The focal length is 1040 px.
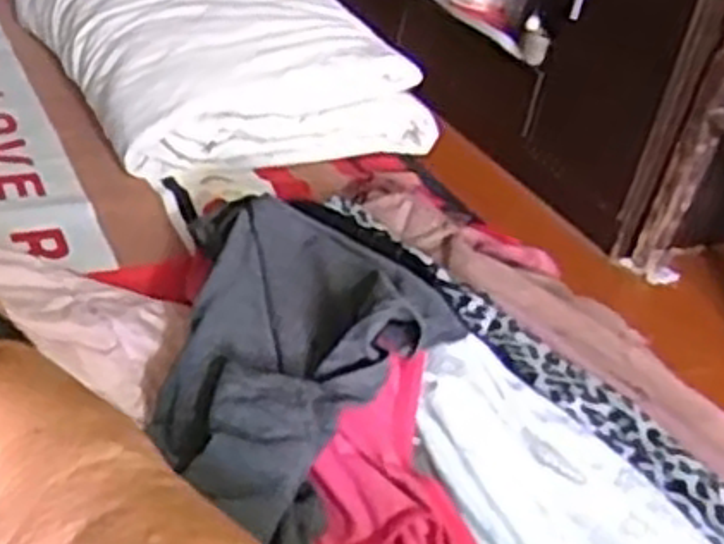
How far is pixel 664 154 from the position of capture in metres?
2.23

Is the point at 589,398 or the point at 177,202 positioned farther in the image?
the point at 177,202

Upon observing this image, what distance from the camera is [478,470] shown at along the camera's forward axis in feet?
2.37

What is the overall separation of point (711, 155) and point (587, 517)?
1610 mm

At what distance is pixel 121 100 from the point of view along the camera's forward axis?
1.08 metres

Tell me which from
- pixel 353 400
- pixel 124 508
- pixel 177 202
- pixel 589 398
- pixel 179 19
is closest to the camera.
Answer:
pixel 124 508

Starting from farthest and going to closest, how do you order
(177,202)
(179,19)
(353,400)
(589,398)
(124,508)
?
1. (179,19)
2. (177,202)
3. (589,398)
4. (353,400)
5. (124,508)

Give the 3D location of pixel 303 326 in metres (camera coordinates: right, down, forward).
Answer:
(-0.047, 0.041, 0.806)

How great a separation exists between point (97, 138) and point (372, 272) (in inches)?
18.64

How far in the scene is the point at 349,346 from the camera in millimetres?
741

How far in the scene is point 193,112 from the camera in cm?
110.4

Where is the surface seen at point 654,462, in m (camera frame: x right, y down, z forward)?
(0.199, 0.131, 0.795)

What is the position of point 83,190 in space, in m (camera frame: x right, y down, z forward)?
(-0.292, -0.084, 1.055)

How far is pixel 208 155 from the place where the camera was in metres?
1.11

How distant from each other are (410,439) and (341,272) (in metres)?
0.15

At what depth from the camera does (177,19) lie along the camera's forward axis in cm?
123.5

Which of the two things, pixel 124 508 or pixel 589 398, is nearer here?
pixel 124 508

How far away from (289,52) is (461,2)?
57.82 inches

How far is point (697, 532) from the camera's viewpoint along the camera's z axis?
2.446 feet

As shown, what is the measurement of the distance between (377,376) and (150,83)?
0.53m

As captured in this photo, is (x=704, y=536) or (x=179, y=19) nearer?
(x=704, y=536)

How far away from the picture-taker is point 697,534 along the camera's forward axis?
74.5 centimetres

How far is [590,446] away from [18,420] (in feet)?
1.96
